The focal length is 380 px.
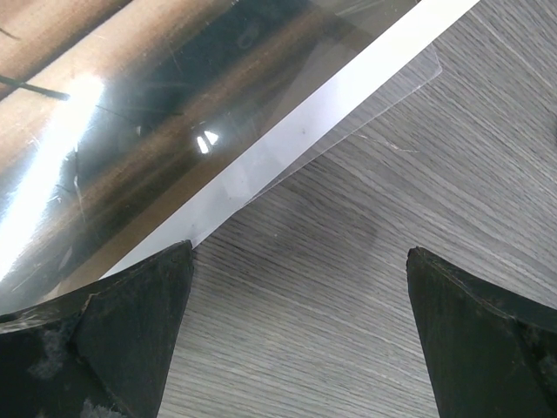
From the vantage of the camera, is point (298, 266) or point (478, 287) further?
point (298, 266)

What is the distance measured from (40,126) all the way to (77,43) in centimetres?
3.1

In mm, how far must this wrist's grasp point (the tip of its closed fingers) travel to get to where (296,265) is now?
21

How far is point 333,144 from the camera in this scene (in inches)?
6.39

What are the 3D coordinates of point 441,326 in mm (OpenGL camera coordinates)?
(49, -35, -109)

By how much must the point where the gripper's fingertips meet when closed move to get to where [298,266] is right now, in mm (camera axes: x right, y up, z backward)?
(2, -8, -20)

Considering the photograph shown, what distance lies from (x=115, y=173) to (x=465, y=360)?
12.8cm

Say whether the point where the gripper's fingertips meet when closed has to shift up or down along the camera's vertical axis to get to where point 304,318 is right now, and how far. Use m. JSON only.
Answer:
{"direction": "down", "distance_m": 0.034}

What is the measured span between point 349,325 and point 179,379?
0.267 ft

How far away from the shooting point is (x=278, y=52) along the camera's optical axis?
0.147 m

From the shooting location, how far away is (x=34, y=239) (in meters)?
0.138

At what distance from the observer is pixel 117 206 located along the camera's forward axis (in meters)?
0.143

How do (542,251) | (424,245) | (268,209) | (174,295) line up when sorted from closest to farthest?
1. (174,295)
2. (268,209)
3. (424,245)
4. (542,251)

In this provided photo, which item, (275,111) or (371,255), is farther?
(371,255)

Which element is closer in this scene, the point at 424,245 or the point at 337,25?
the point at 337,25

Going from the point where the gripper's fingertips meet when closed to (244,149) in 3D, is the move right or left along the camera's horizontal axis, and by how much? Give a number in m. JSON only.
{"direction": "left", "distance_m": 0.020}

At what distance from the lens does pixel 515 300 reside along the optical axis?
0.285ft

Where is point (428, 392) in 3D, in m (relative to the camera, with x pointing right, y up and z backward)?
(0.084, -0.103, -0.204)

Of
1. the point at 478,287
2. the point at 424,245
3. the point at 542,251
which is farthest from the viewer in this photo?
the point at 542,251

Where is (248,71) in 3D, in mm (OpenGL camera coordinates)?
(-11, 53, -145)

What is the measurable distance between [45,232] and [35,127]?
0.120ft

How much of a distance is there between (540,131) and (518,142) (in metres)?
0.016

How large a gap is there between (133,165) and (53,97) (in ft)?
0.108

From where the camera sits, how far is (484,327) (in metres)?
0.082

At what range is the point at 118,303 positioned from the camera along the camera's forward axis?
95mm

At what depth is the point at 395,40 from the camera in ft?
0.520

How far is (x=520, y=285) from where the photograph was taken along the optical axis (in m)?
0.206
